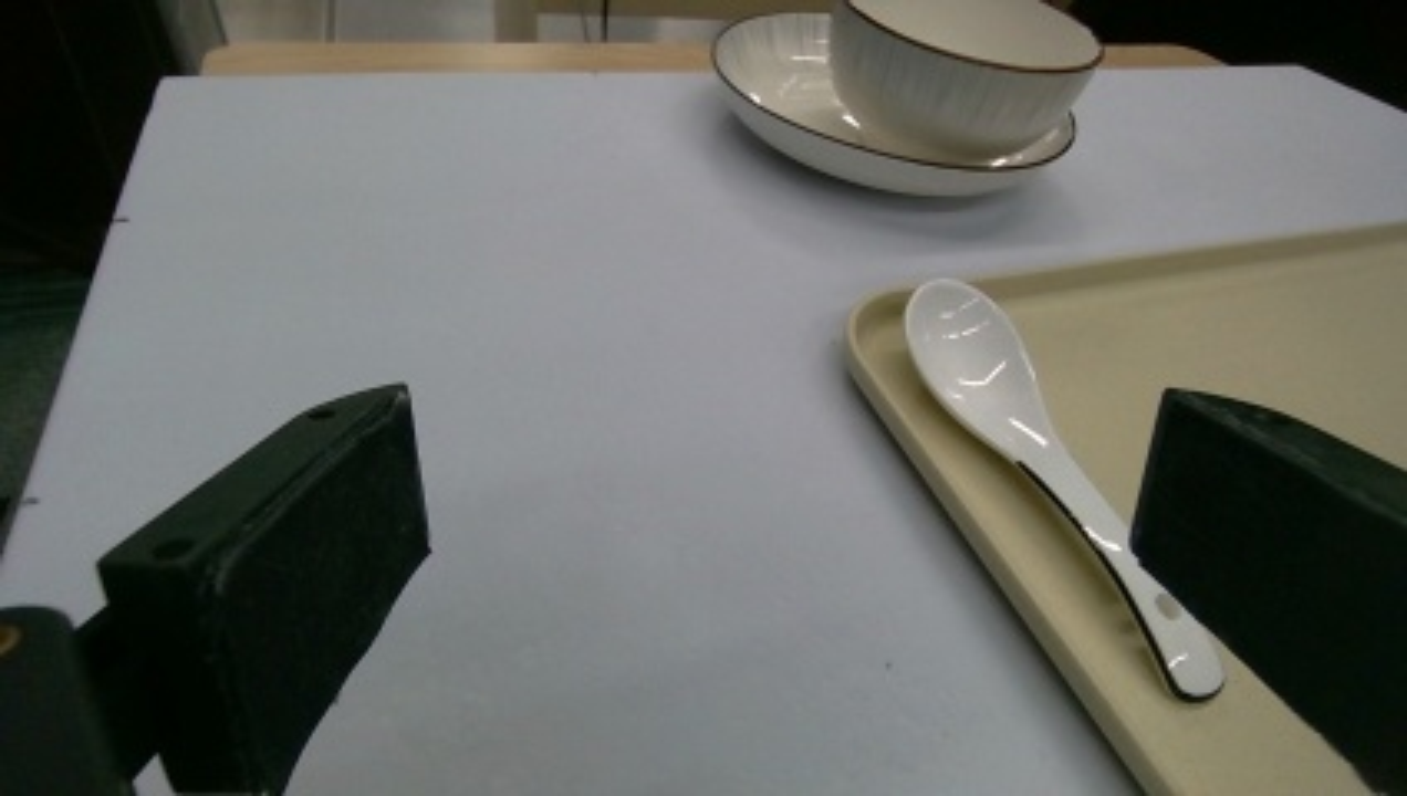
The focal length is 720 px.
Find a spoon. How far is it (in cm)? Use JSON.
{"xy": [1036, 449], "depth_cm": 20.9}
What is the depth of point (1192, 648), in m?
0.173
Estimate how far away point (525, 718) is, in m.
0.151
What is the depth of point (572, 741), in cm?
14.9
